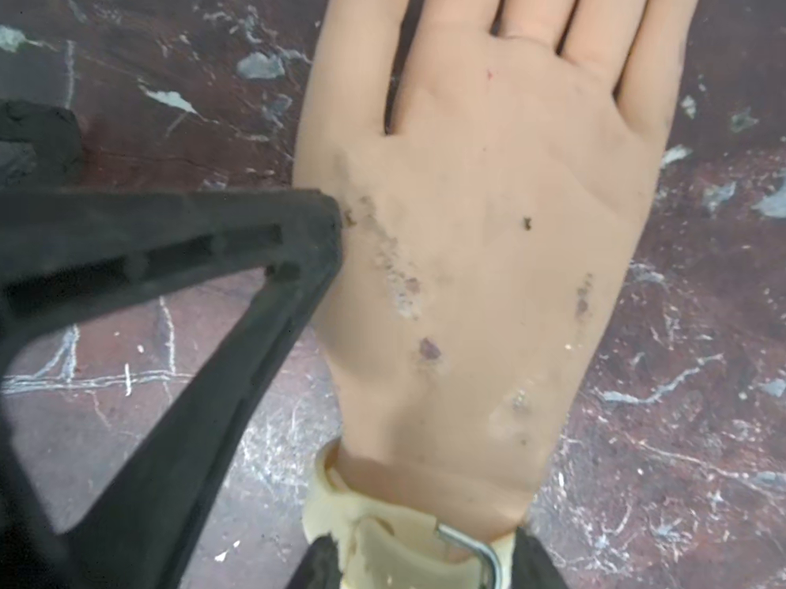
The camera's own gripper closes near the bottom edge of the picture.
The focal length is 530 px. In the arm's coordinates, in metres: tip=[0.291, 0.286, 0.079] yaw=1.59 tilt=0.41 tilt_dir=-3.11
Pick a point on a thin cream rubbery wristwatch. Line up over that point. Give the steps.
Thin cream rubbery wristwatch: pixel (427, 578)
Spot straight below the gripper: (426, 514)
Offset right in the image ≈ 0.000 m
Offset up in the image ≈ -0.009 m
Image right, in the arm's axes = (cos(yaw), sin(yaw)) = (cos(1.59), sin(1.59)) = (-0.019, 1.000)
Image up, in the arm's axes = (-sin(yaw), cos(yaw)) = (-1.000, -0.019)
Move = offset right × image right + offset up × image up = 0.000 × (-0.019, 1.000) + (-0.009) × (-1.000, -0.019) = (0.009, 0.000) m
Goal = tip + move = (0.291, 0.286) + (0.009, 0.000) = (0.300, 0.286) m
Distance to move = √(0.009² + 0.000²) = 0.009 m
Lined up to begin with (within 0.02 m)? 0.009 < 0.02, so yes
